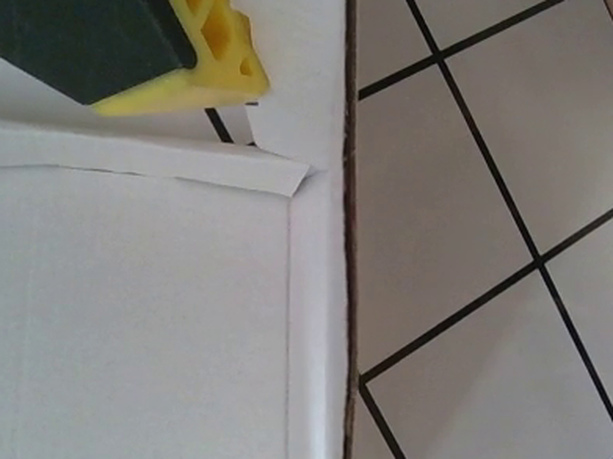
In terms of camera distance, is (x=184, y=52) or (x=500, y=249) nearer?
(x=184, y=52)

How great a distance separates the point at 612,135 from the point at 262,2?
0.740 feet

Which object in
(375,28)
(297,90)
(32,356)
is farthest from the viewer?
(375,28)

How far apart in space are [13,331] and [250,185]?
9.6cm

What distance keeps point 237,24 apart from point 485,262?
16.7cm

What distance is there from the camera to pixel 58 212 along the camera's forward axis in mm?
217

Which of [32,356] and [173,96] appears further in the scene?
[32,356]

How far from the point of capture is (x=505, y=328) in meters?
0.26

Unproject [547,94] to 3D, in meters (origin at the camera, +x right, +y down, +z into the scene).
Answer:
(0.110, -0.061, 0.285)

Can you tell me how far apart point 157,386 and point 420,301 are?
0.360ft

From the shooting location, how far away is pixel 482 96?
27.4cm

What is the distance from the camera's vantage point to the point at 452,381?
25.3 centimetres

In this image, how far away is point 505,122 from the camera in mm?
276

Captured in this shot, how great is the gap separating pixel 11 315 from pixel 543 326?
214mm

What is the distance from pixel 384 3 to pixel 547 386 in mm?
179

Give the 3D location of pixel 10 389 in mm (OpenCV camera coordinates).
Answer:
(-99, 53, 204)

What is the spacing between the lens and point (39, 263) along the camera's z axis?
0.21 metres

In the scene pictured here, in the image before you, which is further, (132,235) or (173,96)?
(132,235)

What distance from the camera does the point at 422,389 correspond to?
0.25 meters

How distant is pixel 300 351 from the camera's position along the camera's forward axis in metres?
0.23

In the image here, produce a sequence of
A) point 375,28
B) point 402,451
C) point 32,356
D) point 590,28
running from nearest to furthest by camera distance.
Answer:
1. point 32,356
2. point 402,451
3. point 375,28
4. point 590,28

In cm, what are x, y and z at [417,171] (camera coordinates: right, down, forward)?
(4.7, -2.4, 26.0)

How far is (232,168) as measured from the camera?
22.6cm
